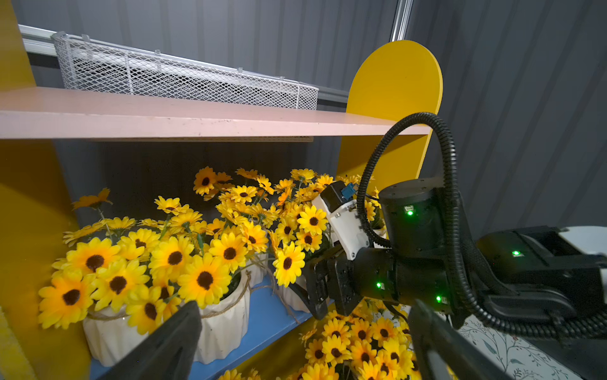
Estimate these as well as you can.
How far forward must the end effector still travel before its fingertips come level with the sunflower pot at (224,318)? Use cm. Leave out the unit.
=> 9.0
Required end-effector translation to the blue board at (272,322)? Use cm. Leave out the unit. Positive means right and up and forward.
=> -4.4, -21.0, +13.0
Tell me how to nudge the arm so it's aiming right at the sunflower pot at (224,318). Use cm. Leave out the unit. Count right and up as positive.
=> -8.9, -14.1
